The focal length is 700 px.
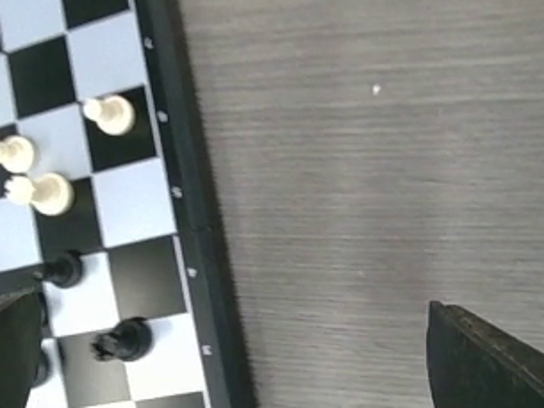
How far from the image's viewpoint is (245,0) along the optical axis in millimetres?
295

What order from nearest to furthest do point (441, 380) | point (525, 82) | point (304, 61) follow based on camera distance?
point (441, 380) → point (525, 82) → point (304, 61)

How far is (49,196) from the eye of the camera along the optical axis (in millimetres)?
290

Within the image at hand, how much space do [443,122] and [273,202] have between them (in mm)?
73

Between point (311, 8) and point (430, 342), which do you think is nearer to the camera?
point (430, 342)

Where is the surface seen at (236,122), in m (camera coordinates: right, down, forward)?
(-0.015, -0.034, 0.293)

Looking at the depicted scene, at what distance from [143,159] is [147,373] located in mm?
88

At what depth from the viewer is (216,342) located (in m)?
0.27

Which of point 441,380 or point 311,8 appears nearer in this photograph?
point 441,380

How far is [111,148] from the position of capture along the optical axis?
0.29m

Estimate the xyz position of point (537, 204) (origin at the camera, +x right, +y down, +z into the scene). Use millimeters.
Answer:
(98, 0, 262)

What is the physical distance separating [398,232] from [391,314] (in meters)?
0.03

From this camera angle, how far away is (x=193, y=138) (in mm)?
283

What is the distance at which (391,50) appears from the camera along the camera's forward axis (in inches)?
10.97

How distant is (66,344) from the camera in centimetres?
29.0

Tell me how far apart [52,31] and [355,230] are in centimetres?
15.5

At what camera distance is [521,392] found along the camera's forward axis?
100 millimetres

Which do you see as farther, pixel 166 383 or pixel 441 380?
pixel 166 383

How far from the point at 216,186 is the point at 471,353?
185 mm

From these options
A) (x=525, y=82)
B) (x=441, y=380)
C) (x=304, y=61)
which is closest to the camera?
(x=441, y=380)

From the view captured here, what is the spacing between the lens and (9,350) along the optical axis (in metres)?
0.13

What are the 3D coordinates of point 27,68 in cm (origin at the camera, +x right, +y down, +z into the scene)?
(-10.6, -5.9, 30.1)

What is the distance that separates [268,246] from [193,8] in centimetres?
10.7
